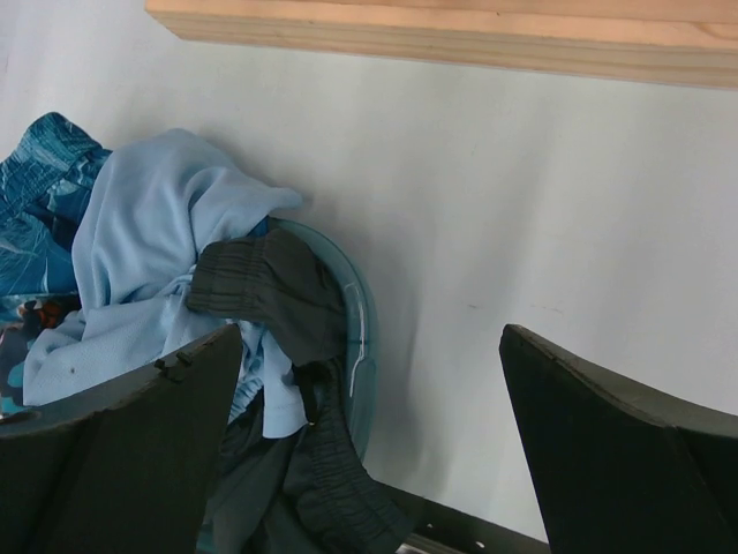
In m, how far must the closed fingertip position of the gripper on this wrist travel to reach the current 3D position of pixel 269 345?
0.165

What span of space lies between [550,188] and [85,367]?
0.343 m

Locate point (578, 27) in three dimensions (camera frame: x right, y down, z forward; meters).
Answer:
(0.141, -0.174, 0.307)

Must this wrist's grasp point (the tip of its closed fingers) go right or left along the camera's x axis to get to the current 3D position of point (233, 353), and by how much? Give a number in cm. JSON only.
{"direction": "left", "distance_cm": 4.3}

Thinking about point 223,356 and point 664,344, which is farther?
point 664,344

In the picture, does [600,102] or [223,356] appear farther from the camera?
[600,102]

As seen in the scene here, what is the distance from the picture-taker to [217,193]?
31.4cm

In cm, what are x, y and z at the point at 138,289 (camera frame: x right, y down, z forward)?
(-15.6, 0.6, 29.8)

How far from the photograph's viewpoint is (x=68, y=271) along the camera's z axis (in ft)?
1.039

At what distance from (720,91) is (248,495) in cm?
43.8

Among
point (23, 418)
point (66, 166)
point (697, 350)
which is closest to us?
point (23, 418)

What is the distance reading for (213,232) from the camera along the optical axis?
307 mm

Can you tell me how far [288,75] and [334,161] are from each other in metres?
0.098

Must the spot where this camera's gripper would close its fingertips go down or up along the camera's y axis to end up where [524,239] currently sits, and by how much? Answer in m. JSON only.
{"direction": "up", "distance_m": 0.049}

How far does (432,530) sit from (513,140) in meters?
0.324

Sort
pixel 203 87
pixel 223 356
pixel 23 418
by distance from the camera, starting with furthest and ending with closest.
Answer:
pixel 203 87 → pixel 223 356 → pixel 23 418

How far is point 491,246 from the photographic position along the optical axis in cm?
36.4

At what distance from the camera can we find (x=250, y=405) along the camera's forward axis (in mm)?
325

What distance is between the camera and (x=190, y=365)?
0.110 m

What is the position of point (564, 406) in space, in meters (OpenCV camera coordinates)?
(0.042, 0.028, 0.099)

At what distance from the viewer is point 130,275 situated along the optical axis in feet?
0.966

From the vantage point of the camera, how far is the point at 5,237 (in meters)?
0.327

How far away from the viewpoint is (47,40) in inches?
20.00

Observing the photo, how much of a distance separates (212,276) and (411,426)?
206 mm

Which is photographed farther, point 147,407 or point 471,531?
point 471,531

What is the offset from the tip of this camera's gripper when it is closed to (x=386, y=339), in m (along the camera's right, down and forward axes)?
(0.012, 0.034, 0.234)

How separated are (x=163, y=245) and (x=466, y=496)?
0.981ft
